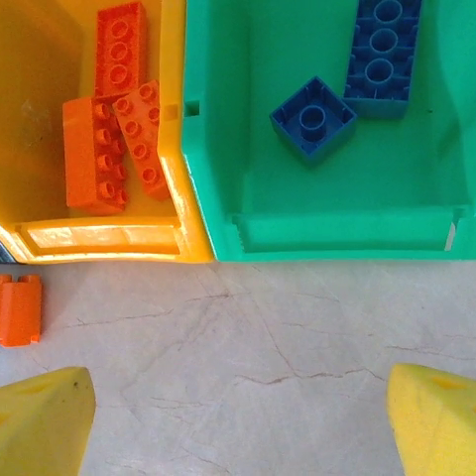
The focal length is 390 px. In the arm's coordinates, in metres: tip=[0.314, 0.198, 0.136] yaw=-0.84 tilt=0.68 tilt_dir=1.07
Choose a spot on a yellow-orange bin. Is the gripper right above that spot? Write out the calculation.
Yellow-orange bin: pixel (29, 52)
Where the gripper would land: (296, 343)
Offset right in the picture ≈ -0.141 m
Offset up in the picture ≈ 0.166 m
Picture right, in the arm's axes = (cos(yaw), sin(yaw)) = (cos(-0.84), sin(-0.84)) = (0.667, -0.745)
Picture up, in the arm's axes = (-sin(yaw), cos(yaw)) = (0.745, 0.667)
Move = offset right × picture right + offset up × picture up = -0.141 × (0.667, -0.745) + 0.166 × (0.745, 0.667) = (0.030, 0.216) m
Goal = tip + move = (0.314, 0.198) + (0.030, 0.216) = (0.344, 0.414) m
Length of the move = √(0.030² + 0.216²) = 0.218 m
Lined up (within 0.02 m)? 0.218 ≥ 0.02, so no
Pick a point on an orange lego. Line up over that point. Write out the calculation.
Orange lego: pixel (13, 302)
Where the gripper would land: (296, 343)
Offset right in the picture ≈ -0.165 m
Offset up in the picture ≈ 0.023 m
Picture right, in the arm's axes = (cos(yaw), sin(yaw)) = (cos(-0.84), sin(-0.84)) = (0.667, -0.745)
Picture up, in the arm's axes = (-sin(yaw), cos(yaw)) = (0.745, 0.667)
Move = offset right × picture right + offset up × picture up = -0.165 × (0.667, -0.745) + 0.023 × (0.745, 0.667) = (-0.093, 0.138) m
Goal = tip + move = (0.314, 0.198) + (-0.093, 0.138) = (0.221, 0.336) m
Length of the move = √((-0.093)² + 0.138²) = 0.166 m
Lined up before moving (within 0.02 m)? 0.166 ≥ 0.02, so no
